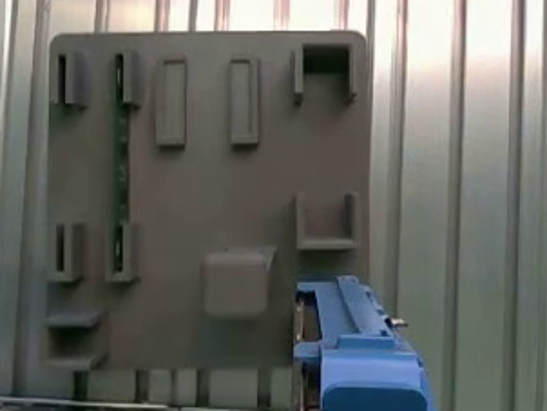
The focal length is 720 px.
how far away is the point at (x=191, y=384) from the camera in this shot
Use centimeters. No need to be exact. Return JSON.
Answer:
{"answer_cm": 48}
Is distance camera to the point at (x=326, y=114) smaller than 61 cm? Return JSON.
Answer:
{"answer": true}
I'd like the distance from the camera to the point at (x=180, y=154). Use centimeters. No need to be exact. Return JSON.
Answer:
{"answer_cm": 46}
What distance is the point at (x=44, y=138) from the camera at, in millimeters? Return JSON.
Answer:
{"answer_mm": 477}
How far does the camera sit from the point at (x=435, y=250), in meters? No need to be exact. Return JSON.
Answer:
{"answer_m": 0.47}
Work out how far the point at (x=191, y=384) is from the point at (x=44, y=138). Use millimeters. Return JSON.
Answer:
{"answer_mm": 187}
